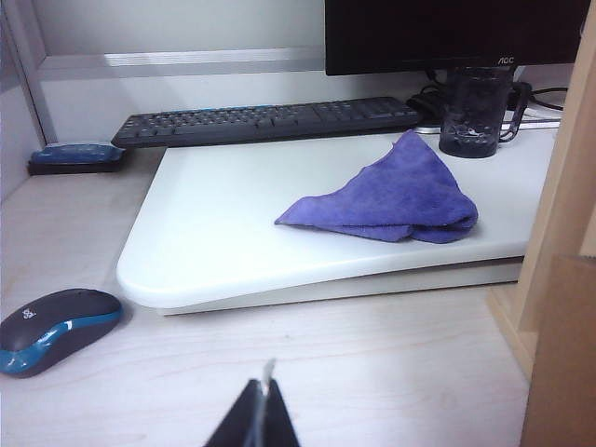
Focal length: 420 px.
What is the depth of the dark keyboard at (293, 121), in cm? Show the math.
Actual size ~ 43.6 cm
Edges: (118, 133), (416, 113)
Apparent size = sqrt((416 - 118)**2 + (133 - 113)**2) = 299 px
Depth = focal length * actual size / apparent size = 420 * 43.6 / 299 = 61.2 cm
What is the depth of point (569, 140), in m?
0.266
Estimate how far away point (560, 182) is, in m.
0.279
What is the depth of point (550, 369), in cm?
22.4
